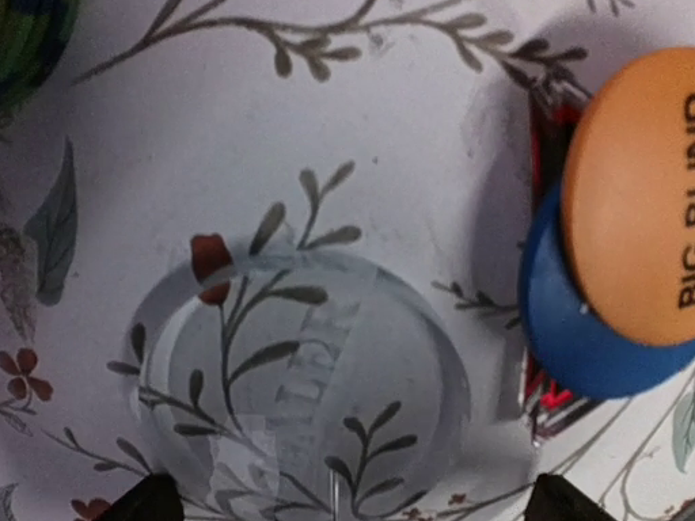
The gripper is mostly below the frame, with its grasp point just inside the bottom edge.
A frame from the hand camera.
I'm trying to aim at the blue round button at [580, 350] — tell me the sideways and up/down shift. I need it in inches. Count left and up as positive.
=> [-1.5, +1.8]
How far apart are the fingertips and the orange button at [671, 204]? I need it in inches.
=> 3.4
